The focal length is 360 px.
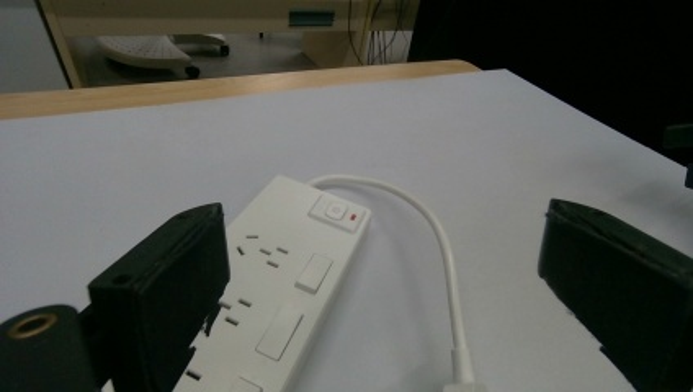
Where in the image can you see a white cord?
(445,245)

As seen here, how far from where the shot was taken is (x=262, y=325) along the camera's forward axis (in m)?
0.194

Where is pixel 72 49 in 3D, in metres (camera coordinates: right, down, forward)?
(-0.930, -0.497, 1.193)

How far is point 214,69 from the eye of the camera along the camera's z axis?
1.783 meters

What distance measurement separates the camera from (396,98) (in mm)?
492

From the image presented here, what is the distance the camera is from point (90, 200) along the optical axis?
272mm

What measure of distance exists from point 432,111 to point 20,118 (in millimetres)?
466

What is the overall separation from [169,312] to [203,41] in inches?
82.68

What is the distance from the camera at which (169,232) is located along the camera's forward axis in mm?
76

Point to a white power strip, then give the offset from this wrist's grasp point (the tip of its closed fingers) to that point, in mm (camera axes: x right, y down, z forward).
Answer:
[281,283], offset (-49, 46, 102)

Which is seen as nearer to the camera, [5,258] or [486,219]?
[5,258]

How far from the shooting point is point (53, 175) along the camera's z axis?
0.284m

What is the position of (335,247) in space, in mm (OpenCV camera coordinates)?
(-8, 35, 244)

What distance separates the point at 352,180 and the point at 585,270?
0.256 meters

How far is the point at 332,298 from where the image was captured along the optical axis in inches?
8.75

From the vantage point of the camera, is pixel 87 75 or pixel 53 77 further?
pixel 87 75

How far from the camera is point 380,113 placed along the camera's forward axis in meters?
0.452

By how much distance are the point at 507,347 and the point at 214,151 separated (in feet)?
0.968

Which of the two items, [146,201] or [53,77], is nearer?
[146,201]
